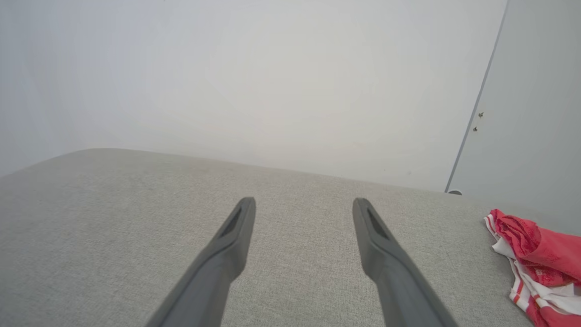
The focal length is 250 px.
camera-nearest of point (x=449, y=284) and point (x=141, y=227): Point (x=449, y=284).
greater camera distance (point (x=368, y=23), point (x=207, y=120)): Point (x=207, y=120).
point (x=173, y=204) z-depth: 37 centimetres.
point (x=126, y=278)-to-point (x=102, y=185) depth gap: 16 centimetres.
distance between point (x=102, y=185) and point (x=173, y=204): 15 centimetres.
Euclidean point (x=449, y=284)–point (x=126, y=278): 34 centimetres.
